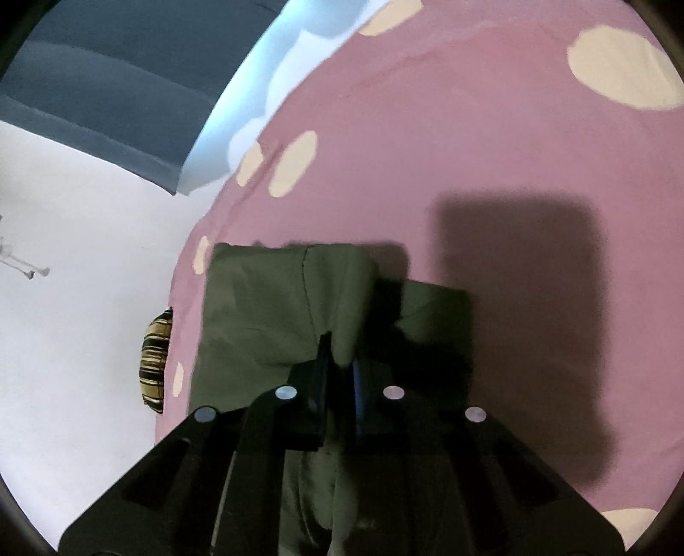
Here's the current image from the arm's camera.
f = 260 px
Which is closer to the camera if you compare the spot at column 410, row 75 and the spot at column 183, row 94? spot at column 410, row 75
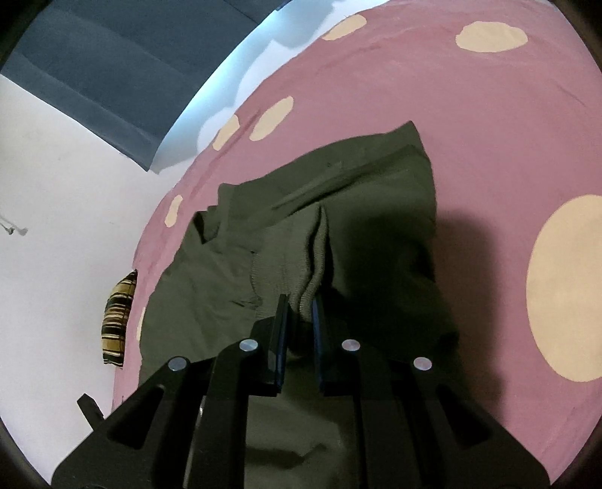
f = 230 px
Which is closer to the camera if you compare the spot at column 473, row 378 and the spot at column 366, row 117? spot at column 473, row 378
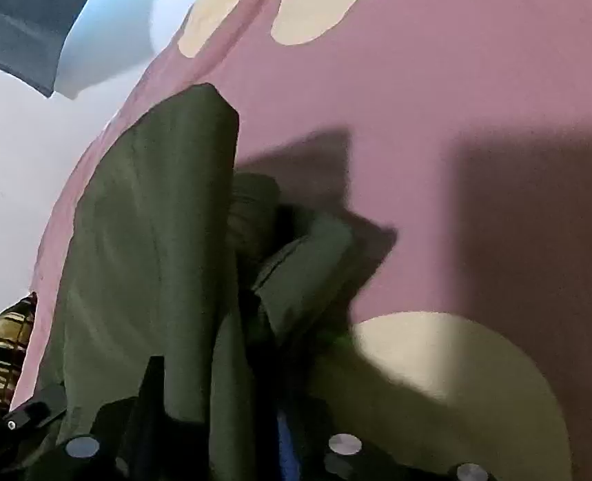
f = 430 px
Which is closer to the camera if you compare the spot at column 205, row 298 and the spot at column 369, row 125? spot at column 205, row 298
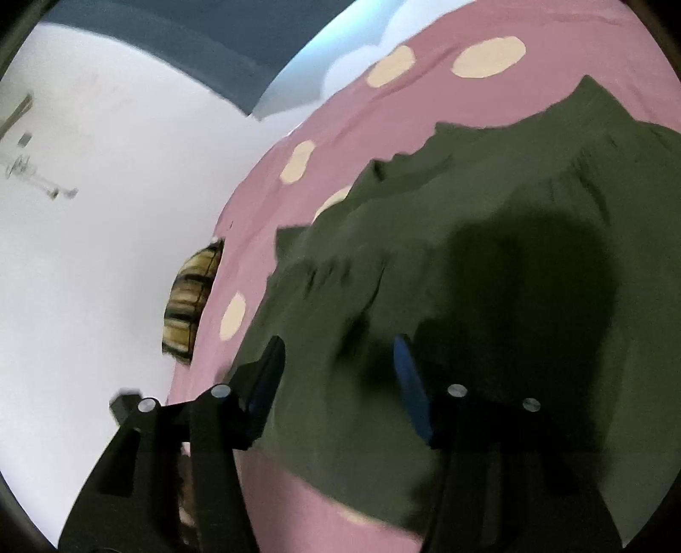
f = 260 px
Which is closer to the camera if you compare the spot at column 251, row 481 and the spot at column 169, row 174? spot at column 251, row 481
